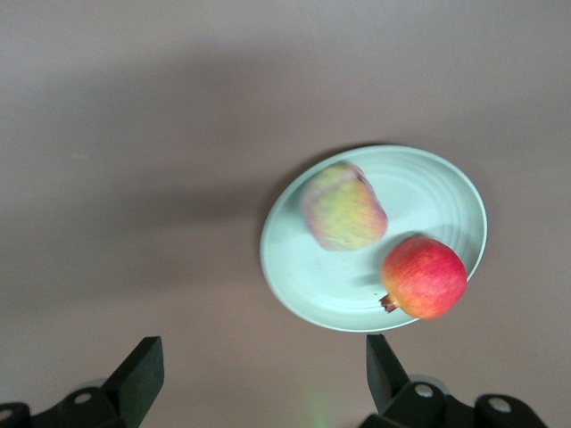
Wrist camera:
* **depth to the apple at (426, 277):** 31.2 cm.
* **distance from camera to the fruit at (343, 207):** 26.6 cm.
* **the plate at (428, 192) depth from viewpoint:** 33.8 cm.
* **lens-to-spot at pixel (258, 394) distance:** 50.2 cm.
